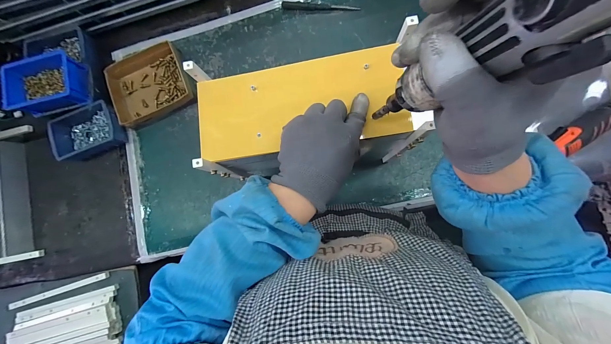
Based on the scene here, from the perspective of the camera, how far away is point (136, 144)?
58.9 cm

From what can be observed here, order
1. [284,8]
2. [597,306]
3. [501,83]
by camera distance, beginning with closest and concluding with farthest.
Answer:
[501,83] < [597,306] < [284,8]

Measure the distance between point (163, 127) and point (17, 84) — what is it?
30.7 cm

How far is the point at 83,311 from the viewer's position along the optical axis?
0.562 meters

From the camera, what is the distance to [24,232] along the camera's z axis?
0.585m

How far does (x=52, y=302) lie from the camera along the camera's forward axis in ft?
1.875

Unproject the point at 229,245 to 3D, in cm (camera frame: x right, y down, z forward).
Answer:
(-7.8, 7.5, 26.4)

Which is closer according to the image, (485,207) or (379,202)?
(485,207)

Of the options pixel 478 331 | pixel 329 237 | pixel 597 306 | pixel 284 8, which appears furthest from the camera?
pixel 284 8

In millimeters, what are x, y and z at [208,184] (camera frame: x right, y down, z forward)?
(-214, 28, 564)

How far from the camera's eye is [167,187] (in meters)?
0.569

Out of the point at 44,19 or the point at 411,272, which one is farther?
the point at 44,19

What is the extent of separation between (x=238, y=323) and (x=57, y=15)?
31.02 inches

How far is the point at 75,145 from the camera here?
0.585m

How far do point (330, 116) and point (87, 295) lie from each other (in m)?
0.681

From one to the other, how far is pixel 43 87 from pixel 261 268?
66.3 centimetres

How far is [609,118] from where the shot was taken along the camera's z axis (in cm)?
44.9

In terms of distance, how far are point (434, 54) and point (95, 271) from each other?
757mm

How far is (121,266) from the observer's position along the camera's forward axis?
1.861 feet

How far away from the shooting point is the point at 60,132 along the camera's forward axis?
574 mm

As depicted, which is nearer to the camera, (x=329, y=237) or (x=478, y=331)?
(x=478, y=331)

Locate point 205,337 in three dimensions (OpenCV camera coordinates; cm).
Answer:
(-9.7, 16.1, 24.9)

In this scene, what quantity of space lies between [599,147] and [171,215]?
0.854m
